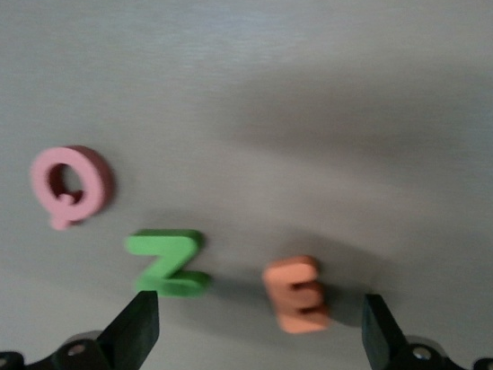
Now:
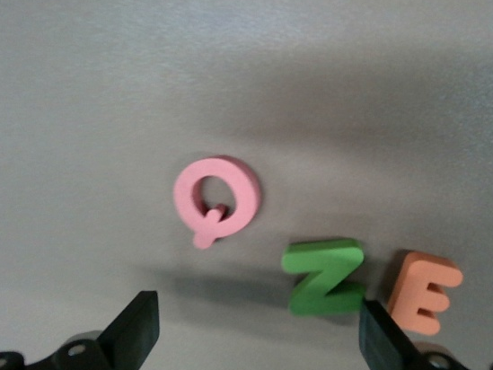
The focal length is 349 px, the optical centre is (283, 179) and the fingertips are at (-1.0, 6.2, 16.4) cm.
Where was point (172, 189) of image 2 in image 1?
[28, 173]
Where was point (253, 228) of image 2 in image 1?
[108, 214]
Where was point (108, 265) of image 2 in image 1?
out of view
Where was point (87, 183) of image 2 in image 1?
out of view
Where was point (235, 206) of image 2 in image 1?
[85, 193]
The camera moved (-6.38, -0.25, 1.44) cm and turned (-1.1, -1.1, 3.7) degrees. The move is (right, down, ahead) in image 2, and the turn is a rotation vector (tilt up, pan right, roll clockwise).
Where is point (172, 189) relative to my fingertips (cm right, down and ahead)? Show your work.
Same point in image 1: (28, 173)
Lens distortion: small
With the camera's turn undone = (28, 173) rotated by (1.1, 1.1, -3.7) degrees = (38, 182)
Disparity in x = 38 − 172 = -134 px
Pixels from centre = 38 − 283 = -245 px
Depth = (focal length × move right − pixels from centre × move ahead) / disparity = (349 × (-6.38) − (-245) × 1.44) / (-134) = (-2226.62 − (-352.8)) / (-134) = -1873.82 / (-134) = 14.0 cm
Right of the camera = (x − centre x) × depth / focal length = (172 − 283) × 14.0 / 349 = -4.5 cm
Down from the camera = (y − centre y) × depth / focal length = (189 − 179) × 14.0 / 349 = 0.4 cm
From the fingertips = (right, down, depth) − fingertips = (-4.5, 0.4, 14.0) − (-1.0, 6.2, 16.4) = (-3.5, -5.8, -2.4) cm
Between the fingers? no
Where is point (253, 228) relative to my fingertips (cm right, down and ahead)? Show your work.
Same point in image 1: (108, 214)
Lens distortion: small
With the camera's turn undone = (108, 214) rotated by (1.1, 1.1, -3.7) degrees = (119, 218)
Disparity in x = 119 − 253 = -134 px
Pixels from centre = 119 − 283 = -164 px
Depth = (focal length × move right − pixels from centre × move ahead) / disparity = (349 × (-6.38) − (-164) × 1.44) / (-134) = (-2226.62 − (-236.16)) / (-134) = -1990.46 / (-134) = 14.9 cm
Right of the camera = (x − centre x) × depth / focal length = (253 − 283) × 14.9 / 349 = -1.3 cm
Down from the camera = (y − centre y) × depth / focal length = (228 − 179) × 14.9 / 349 = 2.1 cm
From the fingertips = (right, down, depth) − fingertips = (-1.3, 2.1, 14.9) − (-1.0, 6.2, 16.4) = (-0.3, -4.1, -1.5) cm
Between the fingers? no
